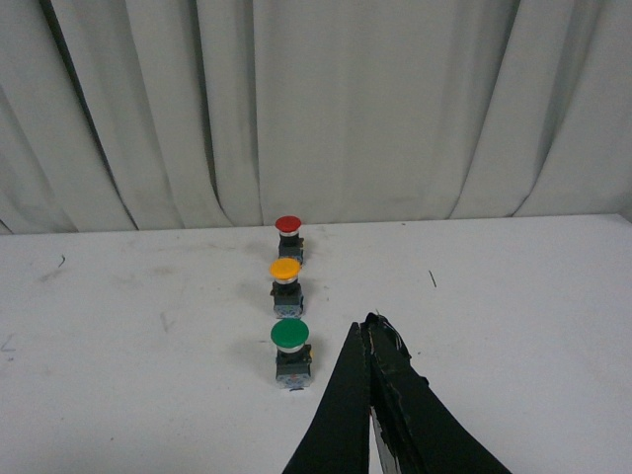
For this image, determine the depth of point (453, 405).
407 mm.
Can you tell me whether point (44, 251) or the green-capped button @ (291, 351) is closer to the camera?
The green-capped button @ (291, 351).
In three-dimensional space, how far apart are point (104, 460) and the green-capped button @ (291, 351)?
205 mm.
Which is nearest the camera out of point (185, 82) and point (119, 181)?
Point (185, 82).
How far is point (104, 460) from me, looking through this camera?
370 mm.
Which object lies further away from the lens, point (465, 86) or point (152, 373)?
Point (465, 86).
